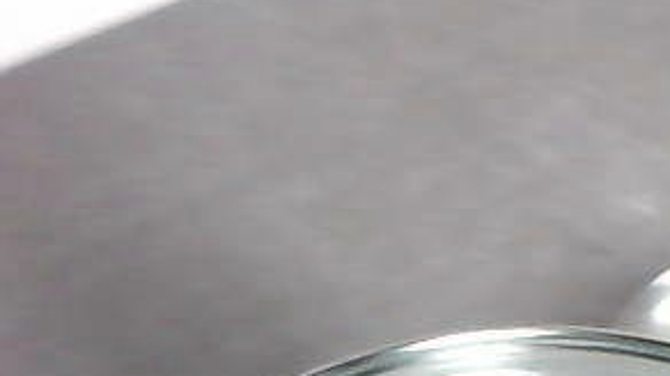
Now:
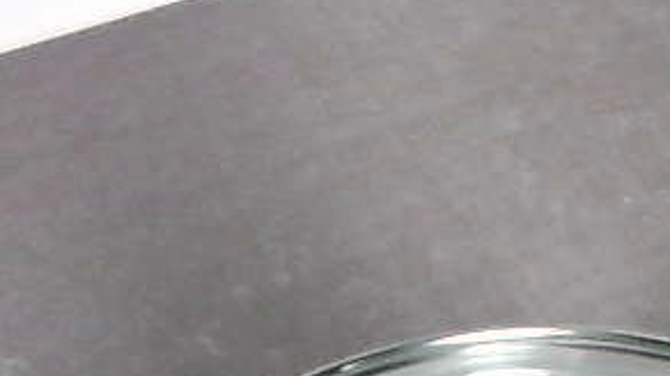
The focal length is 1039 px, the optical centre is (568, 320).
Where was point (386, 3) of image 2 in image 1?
[156, 77]
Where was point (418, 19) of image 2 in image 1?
[192, 91]
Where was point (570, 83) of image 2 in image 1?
[360, 144]
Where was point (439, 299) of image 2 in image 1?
out of view
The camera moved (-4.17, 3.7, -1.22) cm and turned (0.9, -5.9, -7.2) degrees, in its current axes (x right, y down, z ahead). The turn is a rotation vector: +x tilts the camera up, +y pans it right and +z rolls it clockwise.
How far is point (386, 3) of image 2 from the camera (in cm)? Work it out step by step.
Match in image 1: (156, 77)
Lens distortion: small
Without the rotation = (156, 77) rotated by (-0.9, 5.9, 7.2) degrees = (307, 60)
Shift in x = 307 - 386 = -79 px
Pixels from centre = 307 - 568 = -261 px
Depth = (focal length * move right - pixels from centre * move ahead) / shift = (1039 * (-4.17) - (-261) * (-1.22)) / (-79) = (-4332.63 - 318.42) / (-79) = -4651.05 / (-79) = 58.9 cm
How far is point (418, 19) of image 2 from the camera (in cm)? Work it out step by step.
Match in image 1: (192, 91)
Lens distortion: small
Without the rotation = (192, 91) rotated by (-0.9, 5.9, 7.2) degrees = (339, 77)
Shift in x = 339 - 418 = -79 px
Pixels from centre = 339 - 568 = -229 px
Depth = (focal length * move right - pixels from centre * move ahead) / shift = (1039 * (-4.17) - (-229) * (-1.22)) / (-79) = (-4332.63 - 279.38) / (-79) = -4612.01 / (-79) = 58.4 cm
